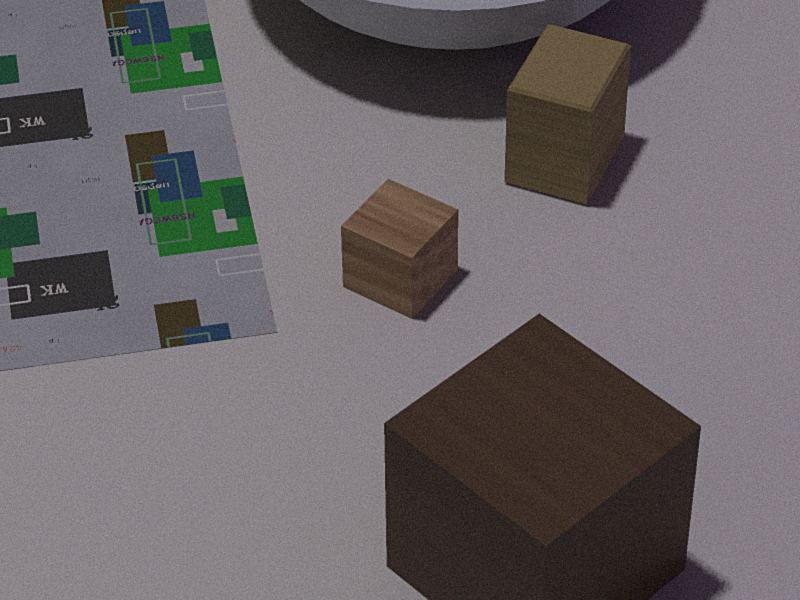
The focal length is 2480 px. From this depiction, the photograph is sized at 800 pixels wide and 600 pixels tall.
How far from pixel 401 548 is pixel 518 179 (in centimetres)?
16.3

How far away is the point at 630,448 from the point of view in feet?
2.063

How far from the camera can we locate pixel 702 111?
2.667 ft

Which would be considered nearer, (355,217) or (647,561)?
(647,561)

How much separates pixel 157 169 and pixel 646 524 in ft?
0.758

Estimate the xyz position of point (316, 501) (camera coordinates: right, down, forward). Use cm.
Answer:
(-2.3, 5.6, 69.3)

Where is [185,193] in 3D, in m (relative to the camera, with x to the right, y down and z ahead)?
(-0.068, -0.034, 0.786)

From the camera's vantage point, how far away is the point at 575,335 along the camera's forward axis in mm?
739

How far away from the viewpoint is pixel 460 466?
0.625 m

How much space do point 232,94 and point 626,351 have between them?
172mm

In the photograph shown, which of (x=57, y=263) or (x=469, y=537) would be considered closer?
(x=469, y=537)

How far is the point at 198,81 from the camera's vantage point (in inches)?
32.50

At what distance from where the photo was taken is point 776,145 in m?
0.800

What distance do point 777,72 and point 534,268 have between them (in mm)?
127

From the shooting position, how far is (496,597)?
638 millimetres

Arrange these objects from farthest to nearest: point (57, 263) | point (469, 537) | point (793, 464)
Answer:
1. point (57, 263)
2. point (793, 464)
3. point (469, 537)

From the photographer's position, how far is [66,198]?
0.784 metres
